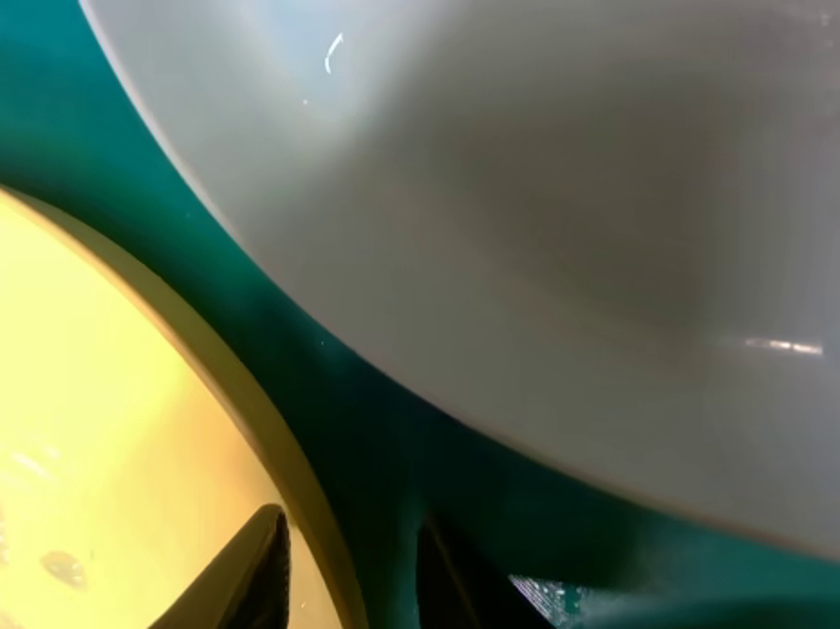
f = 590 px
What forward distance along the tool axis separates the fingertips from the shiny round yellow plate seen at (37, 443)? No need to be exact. Roughly 2 cm.
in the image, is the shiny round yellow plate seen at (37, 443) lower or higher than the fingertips Higher.
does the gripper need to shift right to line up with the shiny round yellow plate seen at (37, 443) No.
